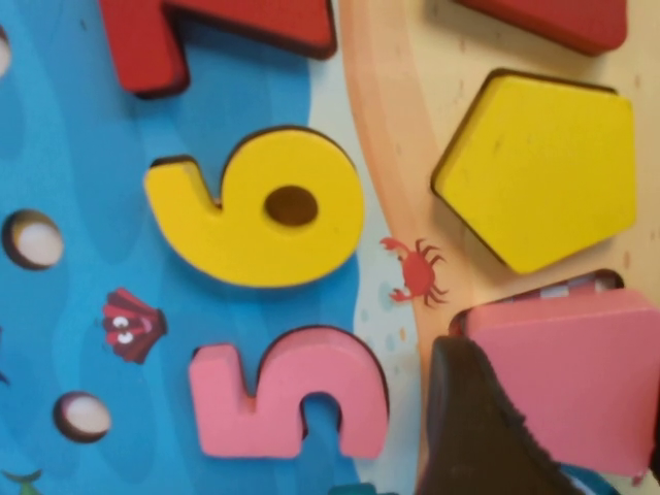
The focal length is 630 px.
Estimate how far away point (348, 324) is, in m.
0.12
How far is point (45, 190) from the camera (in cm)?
12.1
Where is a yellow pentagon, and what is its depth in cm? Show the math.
Pixel: (536, 180)
Opposite edges: (461, 123), (633, 220)
Apparent size = sqrt((633 - 461)^2 + (220 - 123)^2) = 197 px
Physical size ≈ 3.5 cm
Depth = focal length * physical size / apparent size = 630 * 3.5 / 197 = 11.2 cm
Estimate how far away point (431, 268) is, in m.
0.12
